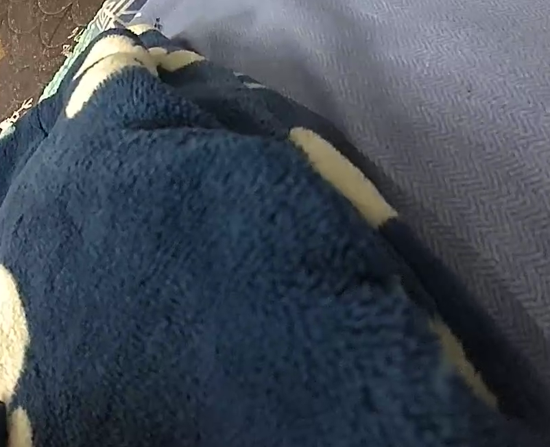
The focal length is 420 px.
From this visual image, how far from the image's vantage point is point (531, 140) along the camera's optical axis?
0.098m

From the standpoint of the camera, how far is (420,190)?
0.111 meters

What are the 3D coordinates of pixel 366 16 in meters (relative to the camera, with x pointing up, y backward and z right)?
(0.083, -0.152, 0.040)

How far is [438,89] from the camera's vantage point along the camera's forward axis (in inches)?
4.74

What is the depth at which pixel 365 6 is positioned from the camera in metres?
0.155

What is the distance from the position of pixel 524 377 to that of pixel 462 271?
3.0 centimetres

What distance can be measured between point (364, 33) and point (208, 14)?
13.3cm

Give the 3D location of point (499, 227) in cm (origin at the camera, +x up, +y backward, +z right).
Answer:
(0.1, -9.5, 5.7)

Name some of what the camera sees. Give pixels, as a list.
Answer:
- fleece garment (217, 327)

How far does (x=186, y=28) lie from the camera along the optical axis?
0.837 feet

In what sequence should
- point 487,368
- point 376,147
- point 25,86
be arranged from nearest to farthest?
point 487,368, point 376,147, point 25,86

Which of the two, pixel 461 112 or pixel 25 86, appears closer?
pixel 461 112

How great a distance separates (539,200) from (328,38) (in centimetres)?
10.1

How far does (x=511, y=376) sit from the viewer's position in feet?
0.259

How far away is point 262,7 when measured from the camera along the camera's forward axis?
0.193 metres

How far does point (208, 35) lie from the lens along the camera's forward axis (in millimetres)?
216

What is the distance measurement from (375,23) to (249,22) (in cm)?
7.1

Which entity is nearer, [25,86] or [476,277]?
[476,277]
